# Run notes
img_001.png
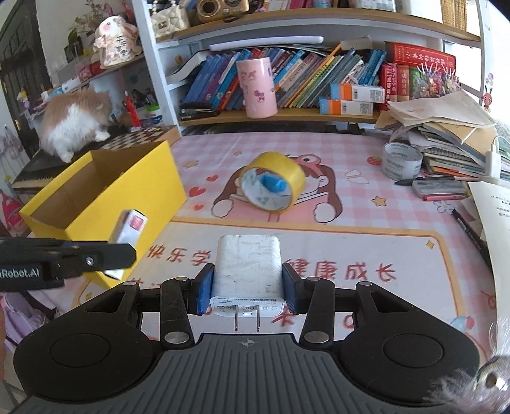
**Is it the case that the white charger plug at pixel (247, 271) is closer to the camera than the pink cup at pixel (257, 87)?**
Yes

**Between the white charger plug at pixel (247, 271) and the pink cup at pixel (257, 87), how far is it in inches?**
21.6 in

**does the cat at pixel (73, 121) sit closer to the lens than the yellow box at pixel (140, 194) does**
No

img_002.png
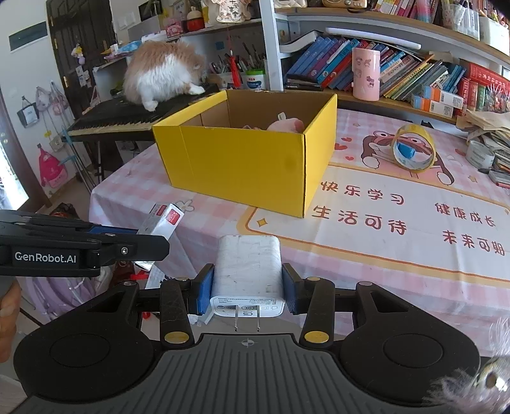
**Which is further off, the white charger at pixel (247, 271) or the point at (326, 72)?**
The point at (326, 72)

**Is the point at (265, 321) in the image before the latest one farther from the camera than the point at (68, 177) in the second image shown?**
No

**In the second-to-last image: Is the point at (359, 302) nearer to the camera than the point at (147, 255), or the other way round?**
The point at (359, 302)

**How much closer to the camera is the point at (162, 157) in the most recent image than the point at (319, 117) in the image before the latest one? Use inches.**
8.0 in

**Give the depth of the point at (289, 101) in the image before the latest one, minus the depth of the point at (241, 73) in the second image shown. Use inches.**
-9.5 in

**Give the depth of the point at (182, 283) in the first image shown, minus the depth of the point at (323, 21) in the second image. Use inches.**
-22.0 in

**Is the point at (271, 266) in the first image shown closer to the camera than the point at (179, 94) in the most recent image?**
Yes

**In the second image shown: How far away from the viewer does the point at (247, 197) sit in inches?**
13.1 in

